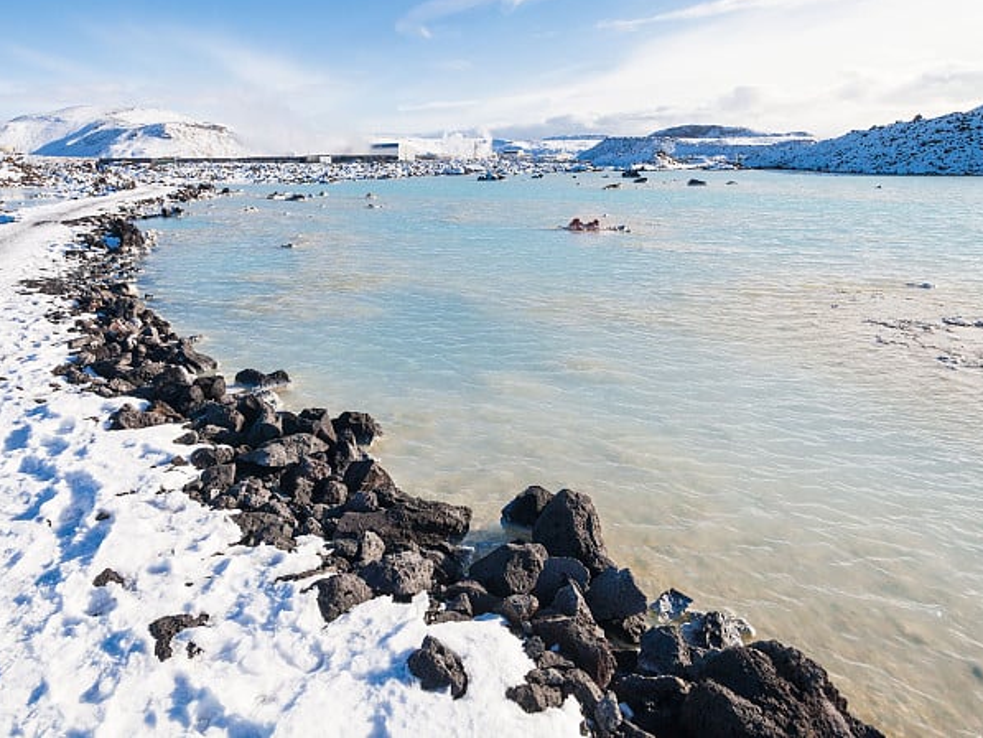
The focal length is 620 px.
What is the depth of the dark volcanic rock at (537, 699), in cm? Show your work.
Opposite edges: (506, 695), (561, 695)
Real size ≈ 37.3 cm
Apparent size = 561 - 506 = 55 px
Depth = focal length · real size / apparent size = 620 · 37.3 / 55 = 420.5 cm
